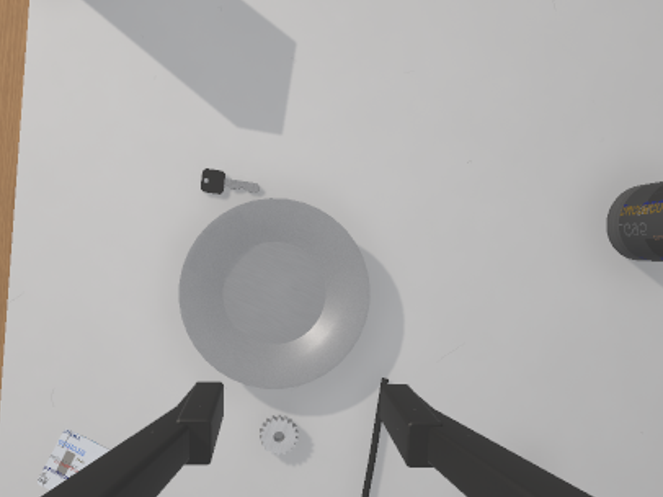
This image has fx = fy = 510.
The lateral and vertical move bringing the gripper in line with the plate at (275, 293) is 0.009 meters to the left and 0.005 meters up.
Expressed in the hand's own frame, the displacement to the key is 0.051 meters to the left, 0.094 meters up and 0.251 meters forward.
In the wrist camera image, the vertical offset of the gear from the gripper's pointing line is 0.117 meters down.
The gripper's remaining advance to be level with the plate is 0.248 meters.
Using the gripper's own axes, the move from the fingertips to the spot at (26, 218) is 0.205 meters to the left, 0.066 meters up and 0.248 meters forward.
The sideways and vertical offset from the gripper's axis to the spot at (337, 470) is 0.044 meters to the right and 0.147 meters down.
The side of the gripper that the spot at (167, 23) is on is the left.
